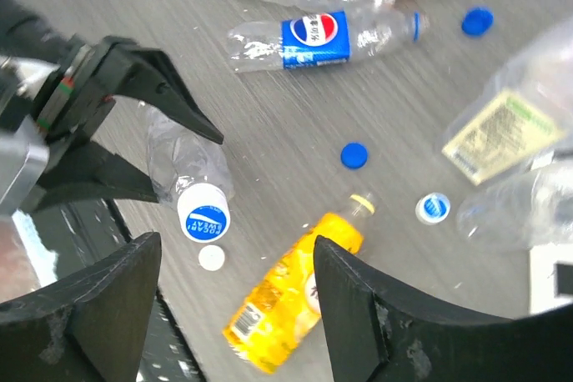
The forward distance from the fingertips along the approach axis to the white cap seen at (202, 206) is 4.6 centimeters.
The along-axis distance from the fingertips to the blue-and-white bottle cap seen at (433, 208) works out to 15.9 centimeters.
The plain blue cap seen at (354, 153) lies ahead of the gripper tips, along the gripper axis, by 22.6 centimeters.
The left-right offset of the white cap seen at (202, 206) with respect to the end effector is 2.0 centimeters to the left.
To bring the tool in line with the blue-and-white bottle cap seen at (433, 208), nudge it right.
